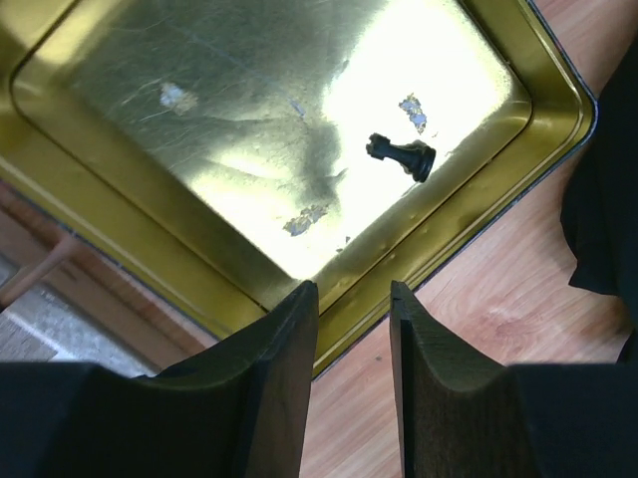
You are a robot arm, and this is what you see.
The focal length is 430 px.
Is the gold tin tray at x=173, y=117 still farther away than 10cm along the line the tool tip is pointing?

no

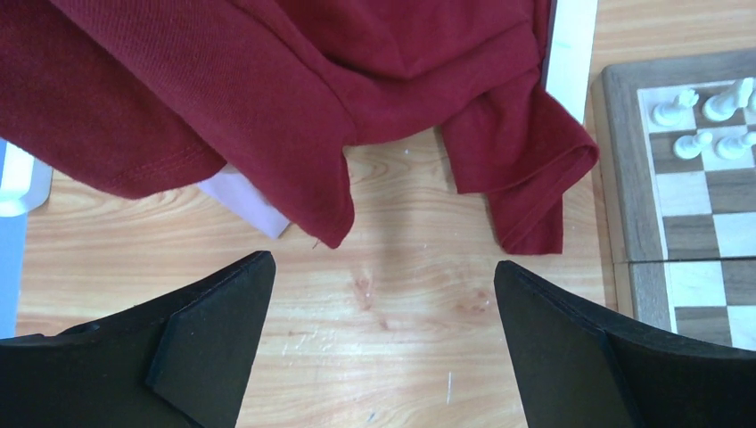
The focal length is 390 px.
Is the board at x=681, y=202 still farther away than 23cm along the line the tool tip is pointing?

no

